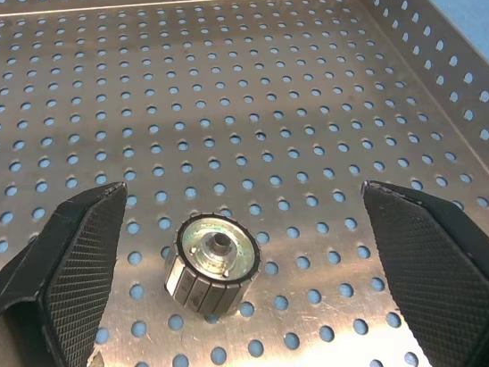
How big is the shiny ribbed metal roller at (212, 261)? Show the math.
True size: about 4.6 cm
Edge pixels: (190, 307), (233, 220)
Size in the image = sqrt((233 - 190)^2 + (307 - 220)^2) = 97 px
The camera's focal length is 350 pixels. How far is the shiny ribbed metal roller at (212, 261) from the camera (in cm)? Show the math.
Depth = focal length * true size / size in the image = 350 * 4.6 / 97 = 16.6 cm
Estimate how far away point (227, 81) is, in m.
0.255
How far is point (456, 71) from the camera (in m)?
0.239
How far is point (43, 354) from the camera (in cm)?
6.1
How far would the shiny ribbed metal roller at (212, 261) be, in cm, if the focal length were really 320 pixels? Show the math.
Depth = focal length * true size / size in the image = 320 * 4.6 / 97 = 15.2 cm
